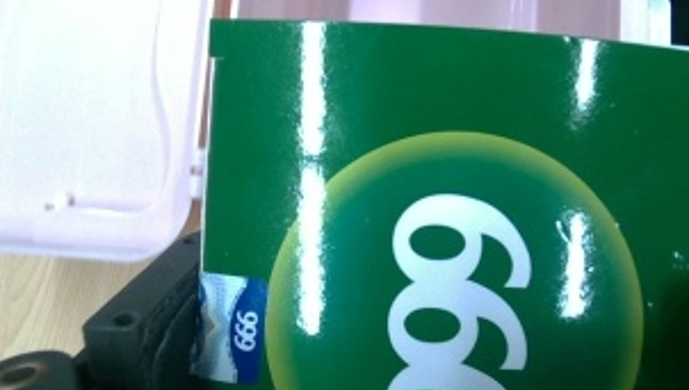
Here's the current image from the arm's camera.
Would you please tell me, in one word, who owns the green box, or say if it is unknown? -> Unknown
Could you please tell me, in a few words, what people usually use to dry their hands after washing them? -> A towel
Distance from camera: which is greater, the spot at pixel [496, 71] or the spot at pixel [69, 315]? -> The spot at pixel [69, 315].
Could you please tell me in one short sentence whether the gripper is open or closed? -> I can't tell, because only part of the black hardware is in view.
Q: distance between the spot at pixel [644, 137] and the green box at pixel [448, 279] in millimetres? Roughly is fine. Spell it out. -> Thirty-six millimetres.
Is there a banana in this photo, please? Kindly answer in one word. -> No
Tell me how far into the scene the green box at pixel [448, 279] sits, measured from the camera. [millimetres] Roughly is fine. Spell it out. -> Seventy-one millimetres.
